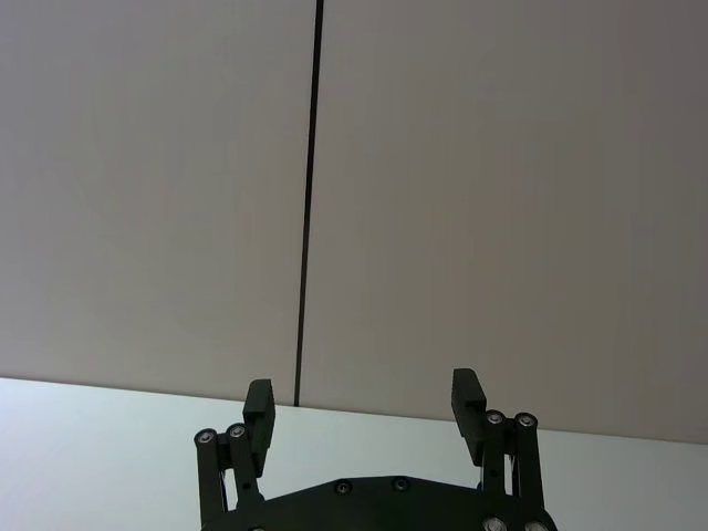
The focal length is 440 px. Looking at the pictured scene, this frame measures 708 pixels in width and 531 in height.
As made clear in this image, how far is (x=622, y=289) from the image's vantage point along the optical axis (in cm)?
32.9

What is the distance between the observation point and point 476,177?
29.2 cm

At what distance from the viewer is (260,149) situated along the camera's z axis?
0.29 m

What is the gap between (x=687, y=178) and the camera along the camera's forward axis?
11.29 inches

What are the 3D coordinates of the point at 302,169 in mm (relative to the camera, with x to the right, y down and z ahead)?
(-33, -65, 295)

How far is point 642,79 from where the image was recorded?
0.26 metres

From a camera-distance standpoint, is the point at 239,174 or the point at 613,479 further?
the point at 613,479

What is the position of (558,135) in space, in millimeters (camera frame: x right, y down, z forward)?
(133, -84, 277)

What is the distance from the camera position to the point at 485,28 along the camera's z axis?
0.25m

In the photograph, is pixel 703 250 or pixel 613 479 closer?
pixel 703 250

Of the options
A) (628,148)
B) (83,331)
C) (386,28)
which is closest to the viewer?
(386,28)

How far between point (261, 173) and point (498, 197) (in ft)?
0.54

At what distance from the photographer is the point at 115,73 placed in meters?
0.27

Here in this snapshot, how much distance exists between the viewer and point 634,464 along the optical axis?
15.17 inches

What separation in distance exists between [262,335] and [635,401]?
0.33m

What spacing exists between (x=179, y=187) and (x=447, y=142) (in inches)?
7.30

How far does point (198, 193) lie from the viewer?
0.31 meters

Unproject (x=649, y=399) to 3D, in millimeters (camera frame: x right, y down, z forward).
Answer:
(265, 119, 383)

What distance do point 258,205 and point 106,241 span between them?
12.2 centimetres

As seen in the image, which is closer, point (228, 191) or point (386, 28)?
point (386, 28)

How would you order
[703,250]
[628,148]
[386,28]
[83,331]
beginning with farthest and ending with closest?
1. [83,331]
2. [703,250]
3. [628,148]
4. [386,28]

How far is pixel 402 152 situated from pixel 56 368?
35.6cm

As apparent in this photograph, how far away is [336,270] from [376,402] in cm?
14.1
